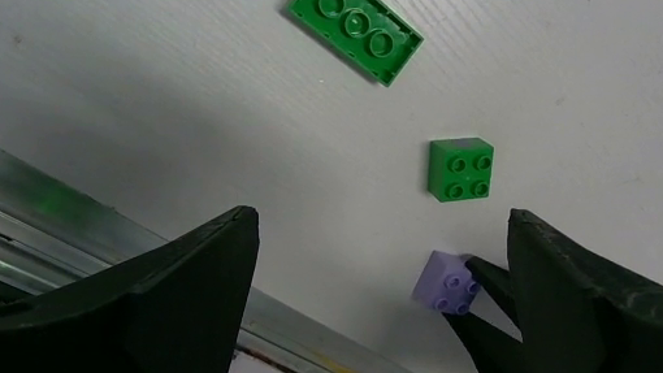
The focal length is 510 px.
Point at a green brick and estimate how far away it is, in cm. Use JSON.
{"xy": [462, 163], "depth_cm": 28.7}
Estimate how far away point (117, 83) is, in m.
0.231
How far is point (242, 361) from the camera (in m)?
0.302
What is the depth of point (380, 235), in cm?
30.8
